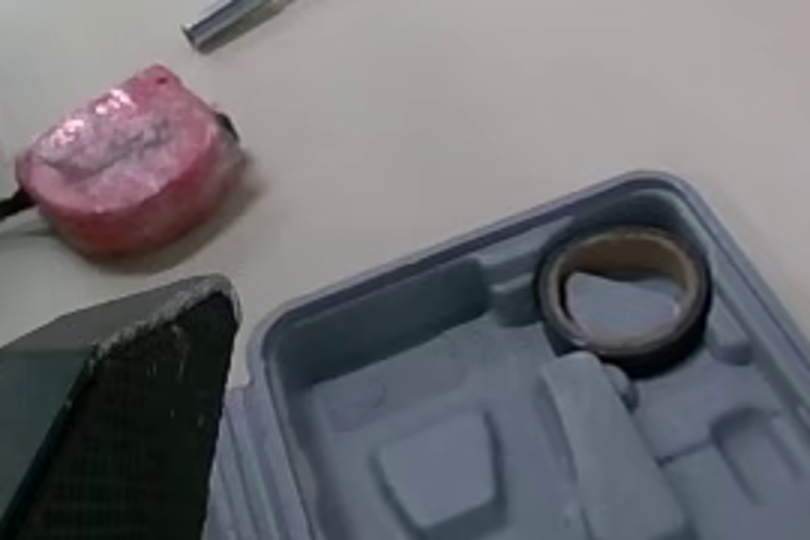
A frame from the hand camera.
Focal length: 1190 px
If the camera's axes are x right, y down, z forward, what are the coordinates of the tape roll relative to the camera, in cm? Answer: (2.4, 1.0, 30.2)
